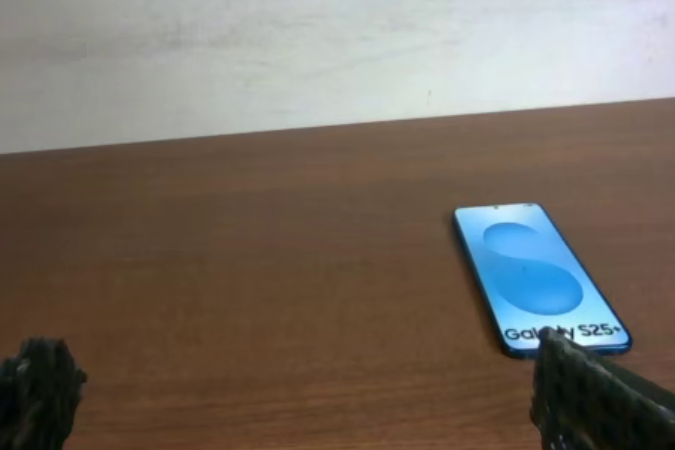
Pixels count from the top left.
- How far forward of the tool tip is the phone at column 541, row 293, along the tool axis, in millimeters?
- 193 millimeters
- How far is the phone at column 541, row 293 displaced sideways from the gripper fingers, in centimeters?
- right 15.8 centimeters
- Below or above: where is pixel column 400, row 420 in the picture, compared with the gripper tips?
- below
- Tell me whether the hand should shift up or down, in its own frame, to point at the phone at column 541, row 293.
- down
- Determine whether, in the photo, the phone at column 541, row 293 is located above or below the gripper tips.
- above
